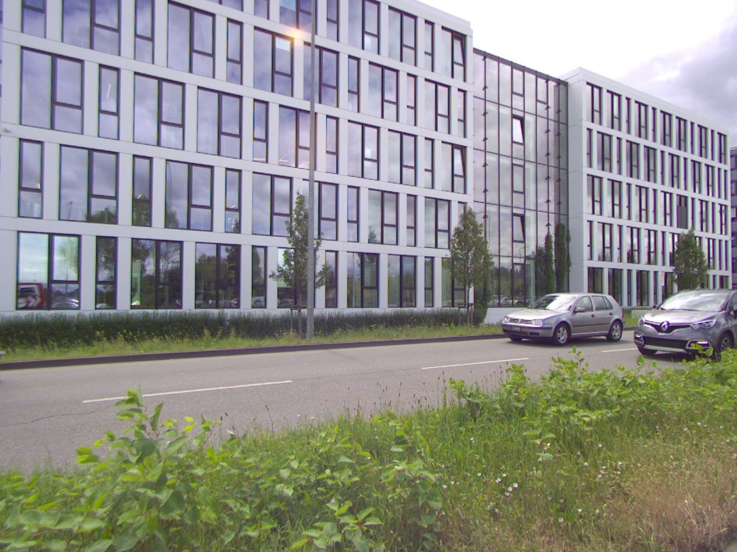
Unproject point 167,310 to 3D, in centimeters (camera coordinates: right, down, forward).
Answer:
(-872, 144, 2070)

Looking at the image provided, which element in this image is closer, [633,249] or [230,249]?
[230,249]

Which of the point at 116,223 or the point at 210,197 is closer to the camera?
the point at 116,223

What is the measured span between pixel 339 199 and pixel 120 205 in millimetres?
10823

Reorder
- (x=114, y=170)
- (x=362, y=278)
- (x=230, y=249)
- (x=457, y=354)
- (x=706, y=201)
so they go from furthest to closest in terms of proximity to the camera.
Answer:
(x=706, y=201) > (x=362, y=278) > (x=230, y=249) > (x=114, y=170) > (x=457, y=354)

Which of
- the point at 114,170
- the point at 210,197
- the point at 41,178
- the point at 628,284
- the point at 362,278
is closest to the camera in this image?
the point at 41,178

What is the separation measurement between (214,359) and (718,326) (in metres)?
10.8

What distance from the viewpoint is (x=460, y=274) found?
990 inches

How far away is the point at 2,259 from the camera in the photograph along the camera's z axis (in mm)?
6675

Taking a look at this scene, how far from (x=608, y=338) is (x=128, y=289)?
18.5 meters

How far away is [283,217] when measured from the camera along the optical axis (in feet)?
67.6

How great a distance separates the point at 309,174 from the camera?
13.4 metres

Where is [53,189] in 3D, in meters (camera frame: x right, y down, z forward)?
(-12.67, -3.34, 19.18)

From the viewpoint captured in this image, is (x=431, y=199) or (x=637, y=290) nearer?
(x=431, y=199)

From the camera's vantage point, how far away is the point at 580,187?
3818 cm

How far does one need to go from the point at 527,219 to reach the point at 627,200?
11209 millimetres

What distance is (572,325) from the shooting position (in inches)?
546

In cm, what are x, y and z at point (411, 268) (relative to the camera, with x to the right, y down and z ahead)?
(255, -40, 2881)

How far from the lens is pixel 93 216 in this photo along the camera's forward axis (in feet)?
65.6

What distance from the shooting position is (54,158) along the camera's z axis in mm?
19242

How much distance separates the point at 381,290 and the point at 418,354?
56.0 feet

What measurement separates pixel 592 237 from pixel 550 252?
415 cm

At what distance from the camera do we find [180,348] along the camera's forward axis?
10.4 meters
